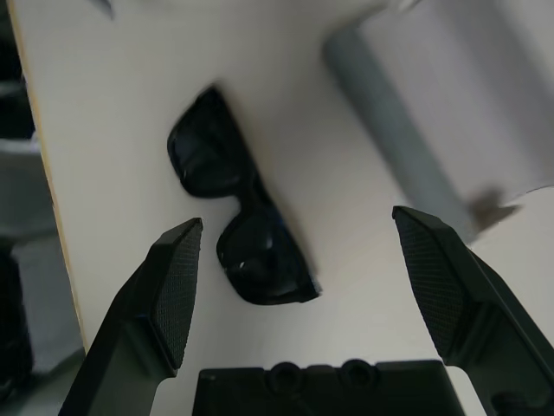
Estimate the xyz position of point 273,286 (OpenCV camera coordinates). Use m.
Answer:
(0.000, 0.047, 0.203)

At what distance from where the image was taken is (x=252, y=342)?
213 millimetres

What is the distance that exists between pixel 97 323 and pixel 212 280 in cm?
7.7

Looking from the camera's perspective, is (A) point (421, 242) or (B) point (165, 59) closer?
(A) point (421, 242)

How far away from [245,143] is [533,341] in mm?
179

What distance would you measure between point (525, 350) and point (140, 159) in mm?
208

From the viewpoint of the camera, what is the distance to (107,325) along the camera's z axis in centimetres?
7.6

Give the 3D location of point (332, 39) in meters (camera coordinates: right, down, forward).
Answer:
(0.040, -0.111, 0.222)

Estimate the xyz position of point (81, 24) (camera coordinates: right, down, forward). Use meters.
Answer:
(-0.122, -0.117, 0.215)

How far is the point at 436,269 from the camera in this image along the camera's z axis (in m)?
0.094

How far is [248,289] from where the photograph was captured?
0.210m

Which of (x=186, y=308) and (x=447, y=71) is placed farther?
(x=447, y=71)

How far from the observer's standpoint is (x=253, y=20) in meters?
0.221

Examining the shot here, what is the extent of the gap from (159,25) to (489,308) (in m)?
0.234

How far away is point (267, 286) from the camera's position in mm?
204

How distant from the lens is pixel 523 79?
0.688 ft

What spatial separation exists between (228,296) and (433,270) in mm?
144

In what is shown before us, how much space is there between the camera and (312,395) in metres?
0.060

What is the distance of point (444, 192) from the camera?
19.7cm
